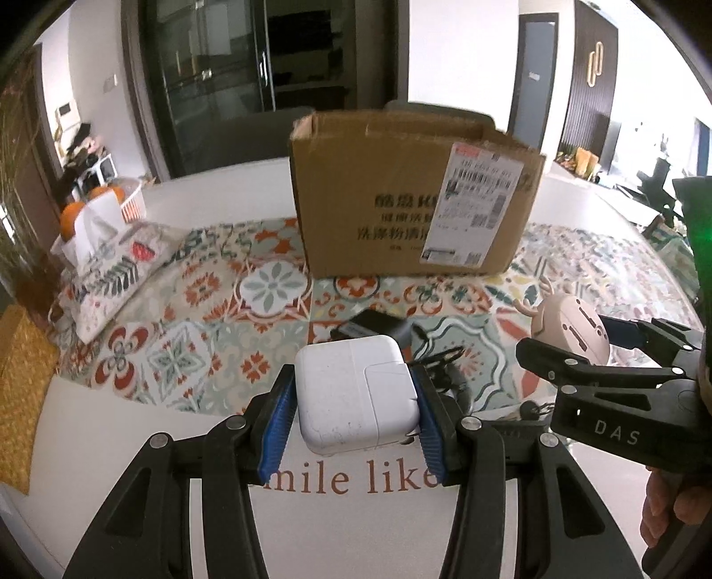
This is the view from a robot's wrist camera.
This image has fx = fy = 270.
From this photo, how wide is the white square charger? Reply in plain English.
Around 1.7 in, I'd say.
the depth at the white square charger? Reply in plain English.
Its depth is about 3.8 in.
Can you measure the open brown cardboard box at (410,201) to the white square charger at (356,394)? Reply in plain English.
I get 7.2 in.
